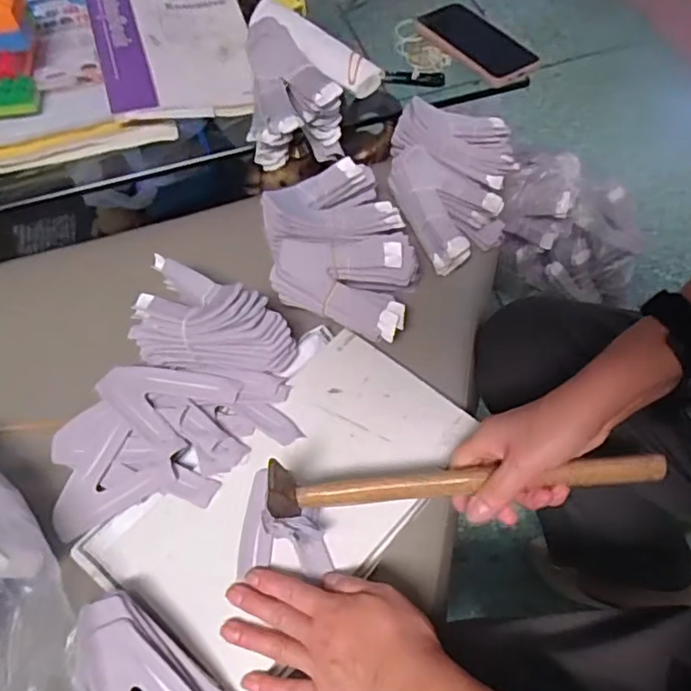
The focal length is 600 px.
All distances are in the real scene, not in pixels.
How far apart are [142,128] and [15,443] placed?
356mm

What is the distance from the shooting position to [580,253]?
92.7 cm

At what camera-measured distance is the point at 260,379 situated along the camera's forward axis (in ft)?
1.775

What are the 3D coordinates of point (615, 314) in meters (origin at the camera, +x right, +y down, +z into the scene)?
(0.247, -0.027, 0.533)

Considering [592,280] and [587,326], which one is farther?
[592,280]

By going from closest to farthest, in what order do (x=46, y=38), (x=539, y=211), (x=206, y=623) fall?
(x=206, y=623) → (x=46, y=38) → (x=539, y=211)

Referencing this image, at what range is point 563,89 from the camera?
4.558 ft

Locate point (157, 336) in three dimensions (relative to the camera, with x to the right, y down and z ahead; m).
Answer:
(-0.160, -0.005, 0.537)

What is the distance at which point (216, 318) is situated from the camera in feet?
1.677

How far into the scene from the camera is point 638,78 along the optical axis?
4.670ft

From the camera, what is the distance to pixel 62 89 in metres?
0.737

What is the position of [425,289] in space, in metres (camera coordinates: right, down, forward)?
(0.083, -0.054, 0.608)

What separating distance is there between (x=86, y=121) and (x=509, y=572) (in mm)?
718

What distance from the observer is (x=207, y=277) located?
0.562 m

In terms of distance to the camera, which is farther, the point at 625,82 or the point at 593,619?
the point at 625,82

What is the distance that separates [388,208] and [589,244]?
47.2 centimetres

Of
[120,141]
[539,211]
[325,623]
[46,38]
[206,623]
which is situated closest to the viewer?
[325,623]

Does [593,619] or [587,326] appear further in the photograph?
[587,326]

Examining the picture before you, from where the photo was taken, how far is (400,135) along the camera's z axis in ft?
2.201

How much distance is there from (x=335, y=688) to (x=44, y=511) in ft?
0.973

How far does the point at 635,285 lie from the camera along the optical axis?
96.7 cm

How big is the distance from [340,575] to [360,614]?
54mm

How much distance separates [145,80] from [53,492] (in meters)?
0.449
